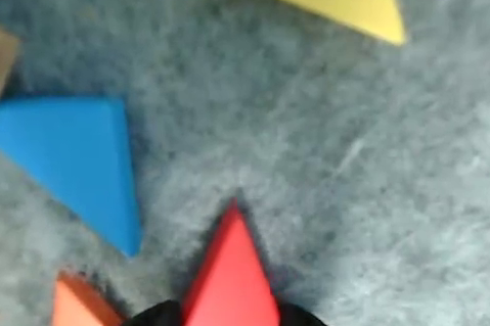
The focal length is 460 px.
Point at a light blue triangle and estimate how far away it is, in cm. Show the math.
Position in the image: (70, 142)
Endpoints: (53, 195), (124, 111)
Apparent size = sqrt((124 - 53)**2 + (195 - 111)**2) = 110 px
Real size ~ 2.5 cm
Depth = focal length * real size / apparent size = 460 * 2.5 / 110 = 10.5 cm
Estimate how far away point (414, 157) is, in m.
0.099
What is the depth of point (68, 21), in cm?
9.2
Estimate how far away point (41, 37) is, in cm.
9.4
